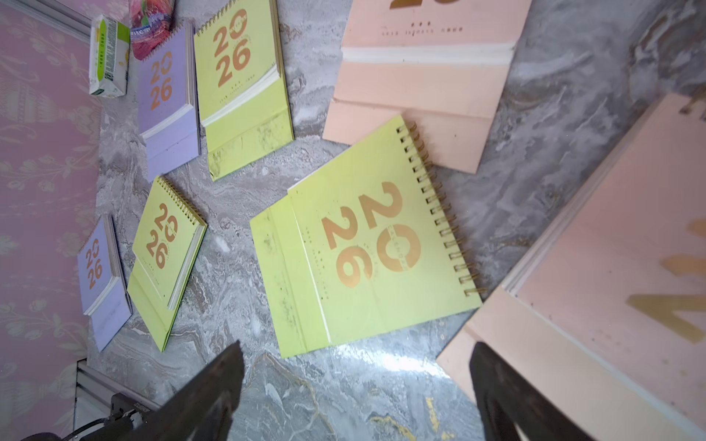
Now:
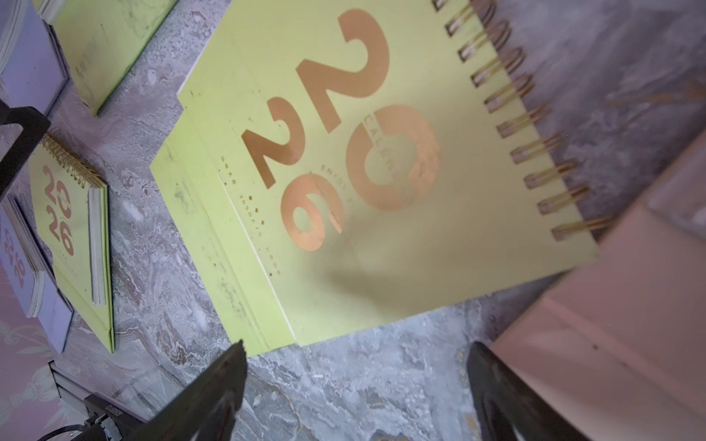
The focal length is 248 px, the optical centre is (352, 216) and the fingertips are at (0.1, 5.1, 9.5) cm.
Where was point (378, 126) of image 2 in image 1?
[394, 231]
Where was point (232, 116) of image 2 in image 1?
[319, 208]
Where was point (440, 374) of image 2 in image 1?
[414, 371]
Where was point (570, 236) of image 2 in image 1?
[471, 294]
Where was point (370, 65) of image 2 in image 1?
[393, 205]
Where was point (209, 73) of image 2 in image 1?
[310, 185]
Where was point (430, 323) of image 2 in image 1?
[411, 338]
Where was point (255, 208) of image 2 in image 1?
[320, 258]
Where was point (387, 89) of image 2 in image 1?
[399, 217]
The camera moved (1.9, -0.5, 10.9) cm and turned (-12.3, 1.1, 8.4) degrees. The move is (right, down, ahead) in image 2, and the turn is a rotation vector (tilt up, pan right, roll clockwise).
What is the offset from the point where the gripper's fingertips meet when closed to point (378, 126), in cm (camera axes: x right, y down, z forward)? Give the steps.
Same point in image 1: (394, 231)
Lens distortion: small, but non-square pixels can throw off triangulation
Estimated depth: about 9.8 cm
Right of the camera: about 1.0 cm
Down from the camera: about -3.3 cm
Offset = (right, down, depth) - fingertips = (1.0, -3.3, 9.8) - (0.1, 5.1, 9.5) = (0.9, -8.4, 0.3) cm
Would the fingertips close on that exact spot? no
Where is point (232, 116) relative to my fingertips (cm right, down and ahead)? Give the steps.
Same point in image 1: (319, 208)
Lens distortion: small
With the camera's turn undone = (319, 208) rotated by (12.3, -1.1, -8.4) degrees = (308, 159)
Disparity in x = 308 - 232 = 76 px
Pixels from centre = 308 - 352 = -44 px
Depth = (focal length * move right - pixels from centre * move ahead) / disparity = (248 * 1.9 - (-44) * 10.9) / 76 = (471.2 - (-479.6)) / 76 = 950.8 / 76 = 12.5 cm
Right of the camera: about -6.1 cm
Down from the camera: about -4.7 cm
Offset = (right, down, depth) - fingertips = (-6.1, -4.7, 12.5) - (0.1, 5.1, 9.5) = (-6.2, -9.8, 3.0) cm
Would the fingertips close on that exact spot? no
